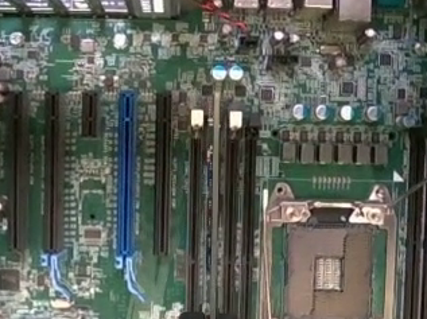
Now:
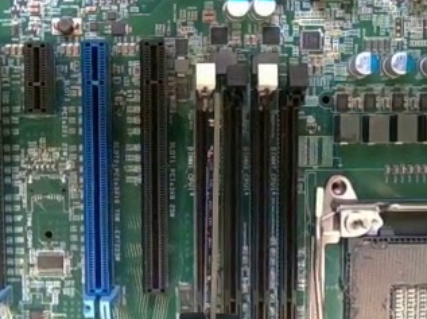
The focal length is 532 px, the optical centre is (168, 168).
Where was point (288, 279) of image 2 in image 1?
[248, 249]
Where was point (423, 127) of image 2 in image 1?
[336, 153]
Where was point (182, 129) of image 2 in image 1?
[181, 150]
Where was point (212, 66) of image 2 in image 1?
[201, 111]
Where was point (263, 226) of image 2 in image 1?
[232, 215]
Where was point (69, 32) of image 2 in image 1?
[110, 85]
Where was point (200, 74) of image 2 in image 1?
[194, 116]
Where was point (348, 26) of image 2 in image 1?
[290, 86]
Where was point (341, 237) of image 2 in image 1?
[283, 223]
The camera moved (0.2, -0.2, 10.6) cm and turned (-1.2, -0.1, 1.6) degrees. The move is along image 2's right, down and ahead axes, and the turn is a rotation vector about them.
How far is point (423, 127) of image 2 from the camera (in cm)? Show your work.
Same point in image 1: (336, 153)
Lens distortion: small
With the camera's turn undone = (336, 153) rotated by (1.2, 0.1, -1.6) degrees = (337, 137)
Parallax in x = 337 - 423 = -86 px
Pixels from centre = 337 - 168 = 169 px
Depth = (focal length * move right - pixels from centre * move ahead) / parallax = (532 * 0.2 - 169 * 10.6) / (-86) = (106.4 - 1791.4) / (-86) = -1685 / (-86) = 19.6 cm
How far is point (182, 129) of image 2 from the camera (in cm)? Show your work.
Same point in image 1: (181, 150)
Lens distortion: small
With the camera's turn undone = (181, 150) rotated by (1.2, 0.1, -1.6) degrees = (181, 138)
Parallax in y = 138 - 129 = 9 px, too small to triangulate
Depth by eye ≈ 19.5 cm
